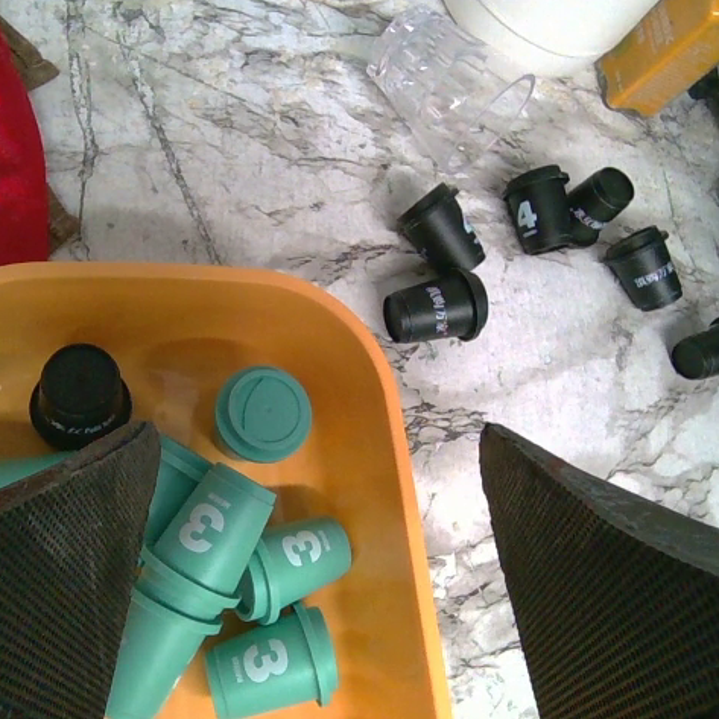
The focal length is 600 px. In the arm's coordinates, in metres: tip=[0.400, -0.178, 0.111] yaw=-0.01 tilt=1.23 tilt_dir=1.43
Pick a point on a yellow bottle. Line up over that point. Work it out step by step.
Yellow bottle: at (686, 34)
Going straight down, the gripper lands at: (250, 466)
Error right in the picture ≈ 0.251 m
Error up in the picture ≈ 0.268 m
Picture right, in the arm's axes = (cos(yaw), sin(yaw)) = (cos(-0.01), sin(-0.01)) = (1.000, -0.010)
Picture up, in the arm's axes = (-sin(yaw), cos(yaw)) = (0.010, 1.000)
Move = error right · picture right + error up · picture up = 0.251 · (1.000, -0.010) + 0.268 · (0.010, 1.000) = (0.254, 0.265) m
Target = tip + move = (0.400, -0.178) + (0.254, 0.265) = (0.654, 0.087) m
Distance to move = √(0.254² + 0.265²) = 0.367 m
Lined up before moving (within 0.02 m)? 0.367 ≥ 0.02, so no
